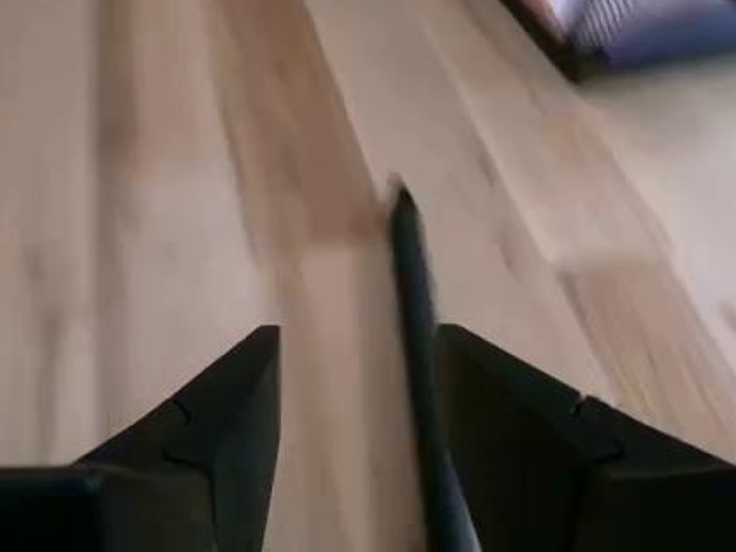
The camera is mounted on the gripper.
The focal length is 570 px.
TCP vertical move in camera frame for the pen at (417, 396):
down
lateral move to align with the pen at (417, 396):
0.015 m to the right
the pen at (417, 396) axial distance ahead of gripper:
0.029 m
